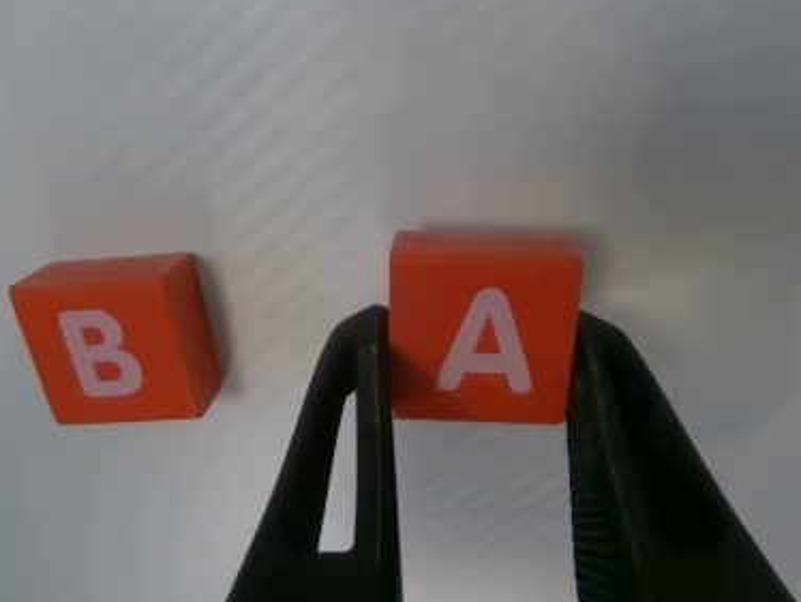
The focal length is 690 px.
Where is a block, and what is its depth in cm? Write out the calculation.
Location: (110, 311)
Edge pixels: (28, 347), (211, 333)
Size in the image = √((211 - 28)² + (347 - 333)²) = 184 px
True size ≈ 3.3 cm
Depth = focal length × true size / size in the image = 690 × 3.3 / 184 = 12.4 cm
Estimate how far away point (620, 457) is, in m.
0.088
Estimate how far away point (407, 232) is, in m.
0.120
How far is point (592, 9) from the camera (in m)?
0.112
